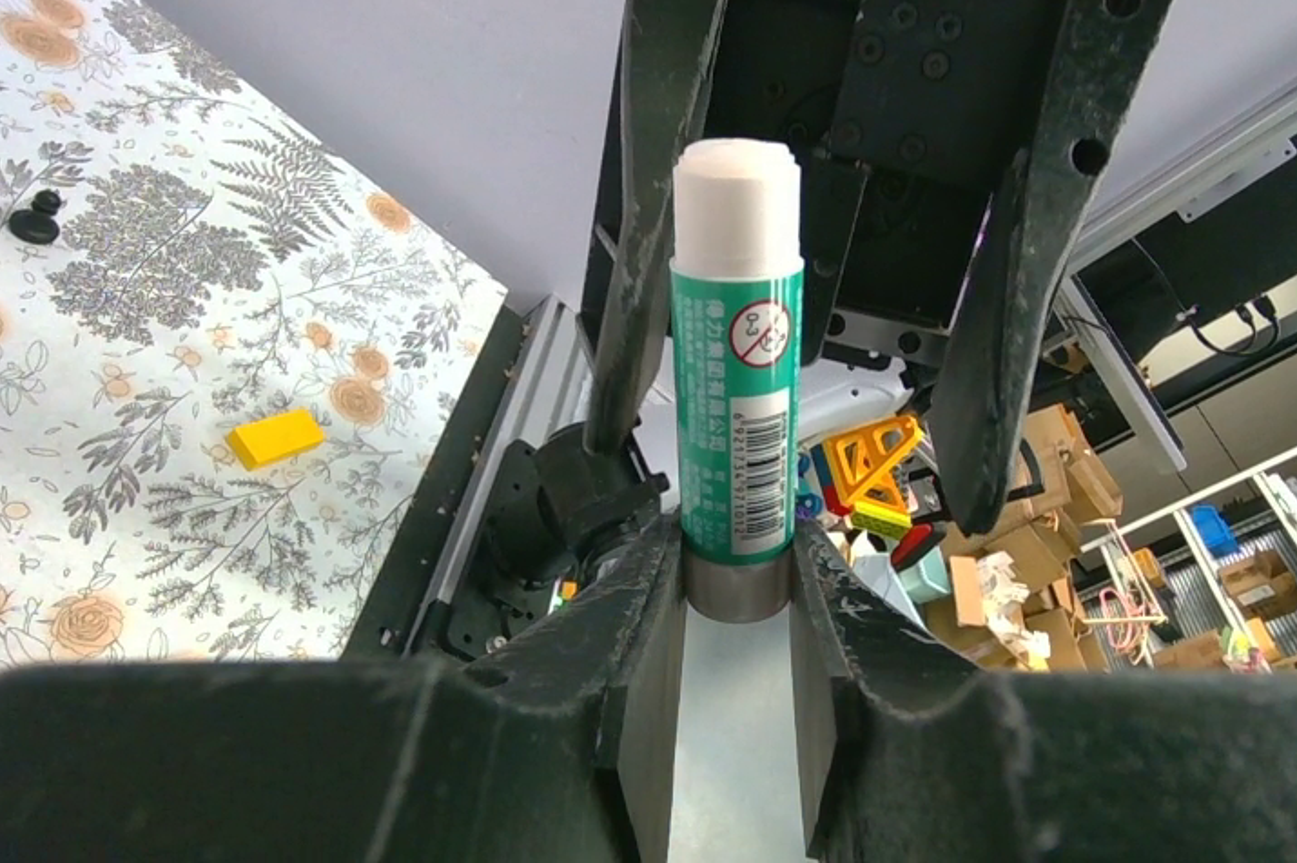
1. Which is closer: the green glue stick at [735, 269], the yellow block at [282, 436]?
The green glue stick sits closer.
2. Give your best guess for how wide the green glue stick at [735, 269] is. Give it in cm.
I'd say 1.8cm.
